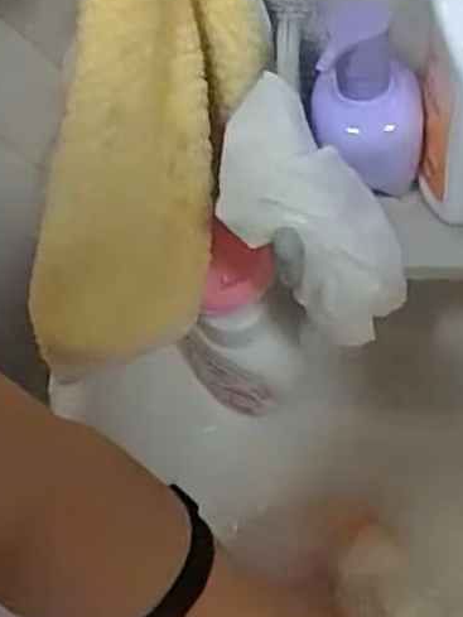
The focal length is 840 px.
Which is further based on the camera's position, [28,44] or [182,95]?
[28,44]

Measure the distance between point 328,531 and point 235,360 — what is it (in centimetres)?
15.1

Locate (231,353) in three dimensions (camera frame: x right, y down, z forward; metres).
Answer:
(0.000, 0.028, 0.520)

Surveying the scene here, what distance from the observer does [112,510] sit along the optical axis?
40.8cm

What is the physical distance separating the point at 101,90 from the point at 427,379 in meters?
0.316

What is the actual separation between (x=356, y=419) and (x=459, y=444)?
0.073 m

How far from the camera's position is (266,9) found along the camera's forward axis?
42.0cm

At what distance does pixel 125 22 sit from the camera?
370 millimetres

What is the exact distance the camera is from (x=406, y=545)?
569mm

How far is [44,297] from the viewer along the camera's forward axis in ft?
1.484

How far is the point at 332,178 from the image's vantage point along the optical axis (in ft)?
1.266

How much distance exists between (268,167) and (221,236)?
0.064 m

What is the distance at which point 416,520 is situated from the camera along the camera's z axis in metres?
0.572

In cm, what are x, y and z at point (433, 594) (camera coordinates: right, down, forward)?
(13.1, 18.5, 55.3)

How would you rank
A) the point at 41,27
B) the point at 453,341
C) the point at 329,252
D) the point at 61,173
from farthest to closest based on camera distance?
1. the point at 453,341
2. the point at 41,27
3. the point at 61,173
4. the point at 329,252

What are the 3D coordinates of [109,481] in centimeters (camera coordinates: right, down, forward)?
(-5.8, 8.2, 40.7)

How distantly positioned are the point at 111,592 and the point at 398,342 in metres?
0.274

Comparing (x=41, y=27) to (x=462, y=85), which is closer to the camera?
(x=462, y=85)

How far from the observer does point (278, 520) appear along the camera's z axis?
595mm

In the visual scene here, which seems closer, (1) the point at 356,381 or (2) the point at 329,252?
(2) the point at 329,252

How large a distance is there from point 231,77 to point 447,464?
12.07 inches

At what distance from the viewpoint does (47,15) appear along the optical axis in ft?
1.510

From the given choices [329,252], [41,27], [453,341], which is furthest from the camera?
[453,341]
